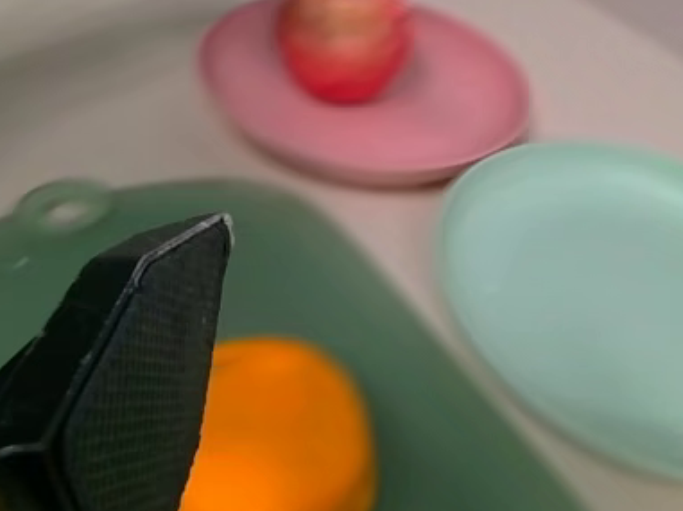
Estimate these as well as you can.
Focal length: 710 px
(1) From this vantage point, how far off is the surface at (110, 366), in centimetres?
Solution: 7 centimetres
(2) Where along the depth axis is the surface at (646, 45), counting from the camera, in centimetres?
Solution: 52 centimetres
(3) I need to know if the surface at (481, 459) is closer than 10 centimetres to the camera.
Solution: no
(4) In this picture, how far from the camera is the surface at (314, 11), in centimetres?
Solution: 37 centimetres
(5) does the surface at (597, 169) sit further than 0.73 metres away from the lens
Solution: no
